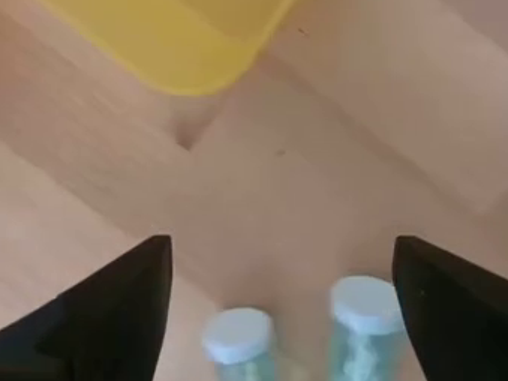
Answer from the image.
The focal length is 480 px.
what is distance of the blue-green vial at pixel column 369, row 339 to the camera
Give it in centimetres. 17.4
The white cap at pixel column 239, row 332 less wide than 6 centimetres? yes
